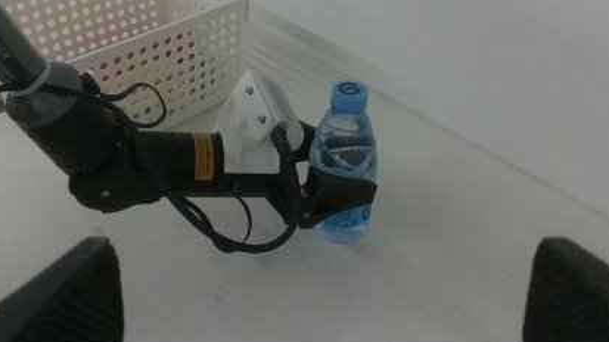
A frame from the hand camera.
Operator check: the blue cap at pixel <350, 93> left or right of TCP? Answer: right
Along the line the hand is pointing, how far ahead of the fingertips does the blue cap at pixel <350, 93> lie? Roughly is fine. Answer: 0.43 meters
